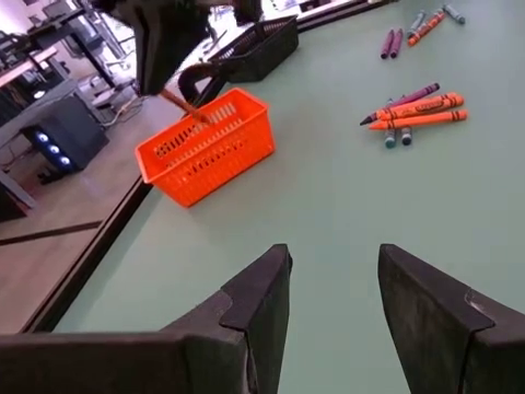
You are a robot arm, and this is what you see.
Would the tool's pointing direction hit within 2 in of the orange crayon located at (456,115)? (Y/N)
N.
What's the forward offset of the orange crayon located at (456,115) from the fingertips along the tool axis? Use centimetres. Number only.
25.3
